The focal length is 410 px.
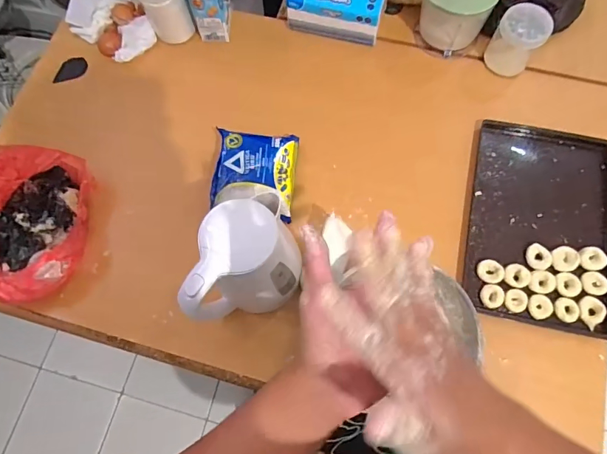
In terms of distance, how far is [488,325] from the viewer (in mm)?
666

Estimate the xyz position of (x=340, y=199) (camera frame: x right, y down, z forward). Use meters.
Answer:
(0.068, -0.051, 0.764)

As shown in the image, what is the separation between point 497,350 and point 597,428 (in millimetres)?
174

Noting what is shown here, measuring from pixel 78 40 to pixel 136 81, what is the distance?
152 millimetres

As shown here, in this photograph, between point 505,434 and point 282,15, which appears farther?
point 282,15

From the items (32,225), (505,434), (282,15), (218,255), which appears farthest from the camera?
(282,15)

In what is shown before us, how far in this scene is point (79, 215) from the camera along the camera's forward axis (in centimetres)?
73.3

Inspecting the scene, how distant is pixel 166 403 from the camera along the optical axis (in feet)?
4.420

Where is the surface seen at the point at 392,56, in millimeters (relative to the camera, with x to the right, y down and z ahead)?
(180, -345, 830)

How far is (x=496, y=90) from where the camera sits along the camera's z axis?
0.795m

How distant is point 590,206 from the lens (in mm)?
721

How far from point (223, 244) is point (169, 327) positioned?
265 mm

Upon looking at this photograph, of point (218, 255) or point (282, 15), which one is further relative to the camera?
point (282, 15)

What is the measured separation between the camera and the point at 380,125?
0.787m

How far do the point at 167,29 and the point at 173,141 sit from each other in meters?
0.241

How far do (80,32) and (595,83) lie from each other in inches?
40.00

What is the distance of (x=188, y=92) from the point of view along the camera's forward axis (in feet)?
2.776

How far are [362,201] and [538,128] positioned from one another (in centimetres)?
35.8

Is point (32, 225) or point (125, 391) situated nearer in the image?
point (32, 225)

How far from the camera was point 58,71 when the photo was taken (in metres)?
0.845

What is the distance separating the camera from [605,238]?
2.326 feet

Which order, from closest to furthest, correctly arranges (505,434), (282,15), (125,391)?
1. (505,434)
2. (282,15)
3. (125,391)

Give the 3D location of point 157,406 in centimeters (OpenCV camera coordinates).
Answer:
(-47.2, 58.2, 134.0)
